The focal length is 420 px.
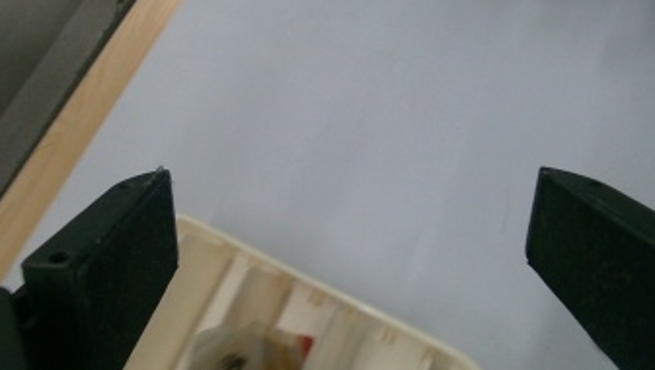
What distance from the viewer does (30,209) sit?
1.300 ft

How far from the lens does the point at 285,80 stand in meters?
0.355

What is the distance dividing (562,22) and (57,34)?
161.4 cm

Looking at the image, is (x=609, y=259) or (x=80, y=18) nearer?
(x=609, y=259)

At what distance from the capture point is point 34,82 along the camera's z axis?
1.350 metres

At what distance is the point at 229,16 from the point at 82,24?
1.304m

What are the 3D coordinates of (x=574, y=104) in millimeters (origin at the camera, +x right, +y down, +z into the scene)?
(167, -55, 292)

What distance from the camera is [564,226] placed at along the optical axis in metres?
0.087

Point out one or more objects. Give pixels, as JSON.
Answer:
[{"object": "small packet", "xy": [246, 361]}]

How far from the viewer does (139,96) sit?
390 millimetres

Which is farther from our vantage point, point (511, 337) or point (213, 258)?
point (213, 258)

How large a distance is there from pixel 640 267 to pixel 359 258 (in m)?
0.226

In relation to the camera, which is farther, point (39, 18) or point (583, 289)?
point (39, 18)

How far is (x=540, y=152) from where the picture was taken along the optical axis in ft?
0.939

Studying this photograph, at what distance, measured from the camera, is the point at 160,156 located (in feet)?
1.179

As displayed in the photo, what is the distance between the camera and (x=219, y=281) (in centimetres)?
30.1

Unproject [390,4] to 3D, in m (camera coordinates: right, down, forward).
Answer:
(0.053, -0.154, 0.357)

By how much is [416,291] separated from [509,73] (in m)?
0.171
